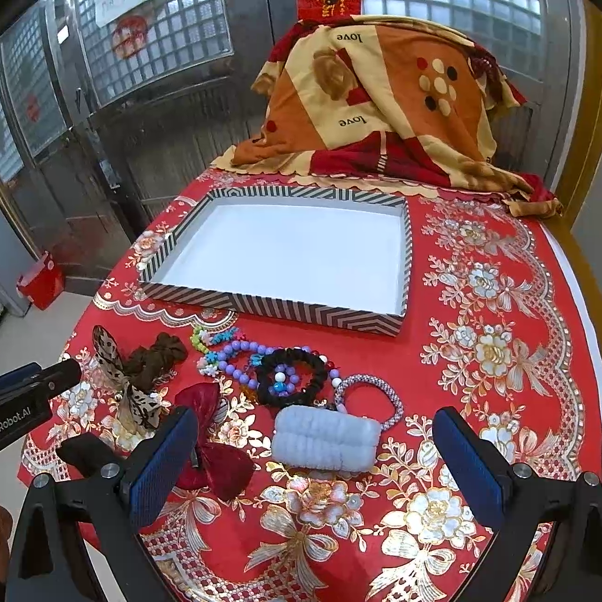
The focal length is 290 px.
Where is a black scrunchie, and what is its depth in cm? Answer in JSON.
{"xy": [281, 356], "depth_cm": 25.8}
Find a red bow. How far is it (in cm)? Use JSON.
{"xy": [227, 467], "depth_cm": 21.5}
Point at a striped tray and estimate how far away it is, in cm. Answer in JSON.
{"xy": [350, 318], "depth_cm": 27.8}
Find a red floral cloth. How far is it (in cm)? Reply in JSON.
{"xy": [492, 341], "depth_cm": 27.4}
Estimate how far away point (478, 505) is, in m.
0.065
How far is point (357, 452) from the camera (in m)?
0.194
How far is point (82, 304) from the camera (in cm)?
154.2
